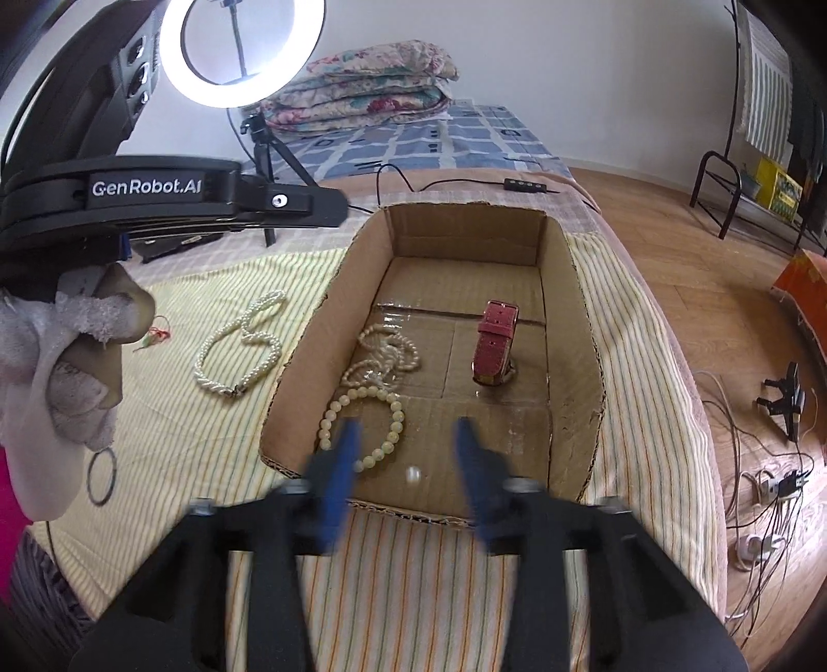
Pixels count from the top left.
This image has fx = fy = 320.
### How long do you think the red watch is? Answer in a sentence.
The physical length of the red watch comes to roughly 57 mm.

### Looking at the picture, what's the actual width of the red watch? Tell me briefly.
For the red watch, the width is 21 mm.

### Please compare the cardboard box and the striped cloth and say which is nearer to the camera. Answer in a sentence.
Between the striped cloth and the cardboard box, the nearer to the camera turns out to be the cardboard box.

